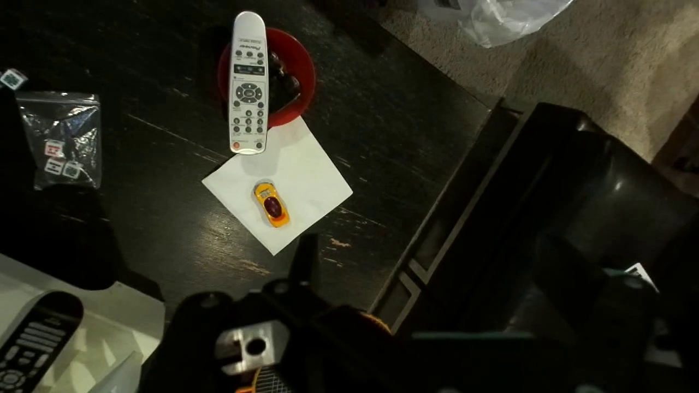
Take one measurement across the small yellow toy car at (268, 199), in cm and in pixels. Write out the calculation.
Physical span ≈ 7.4 cm
Opposite edges: (260, 183), (282, 225)
Apparent span = √((282 - 260)² + (225 - 183)²) = 47 px
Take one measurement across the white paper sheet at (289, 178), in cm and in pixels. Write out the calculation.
Physical span ≈ 16.5 cm
Opposite edges: (237, 218), (324, 152)
Apparent span = √((324 - 237)² + (218 - 152)²) = 109 px
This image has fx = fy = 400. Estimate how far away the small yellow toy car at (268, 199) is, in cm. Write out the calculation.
Distance = focal length × physical span / apparent span = 400 × 7.4 / 47 = 63.0 cm
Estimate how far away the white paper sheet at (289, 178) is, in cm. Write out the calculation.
Distance = focal length × physical span / apparent span = 400 × 16.5 / 109 = 60.6 cm
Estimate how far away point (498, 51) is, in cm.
114.0
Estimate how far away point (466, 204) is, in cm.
114.4
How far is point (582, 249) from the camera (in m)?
0.926
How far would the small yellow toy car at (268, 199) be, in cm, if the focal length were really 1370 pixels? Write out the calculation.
Distance = focal length × physical span / apparent span = 1370 × 7.4 / 47 = 215.7 cm
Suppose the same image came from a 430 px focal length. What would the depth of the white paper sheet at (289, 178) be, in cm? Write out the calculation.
Distance = focal length × physical span / apparent span = 430 × 16.5 / 109 = 65.1 cm
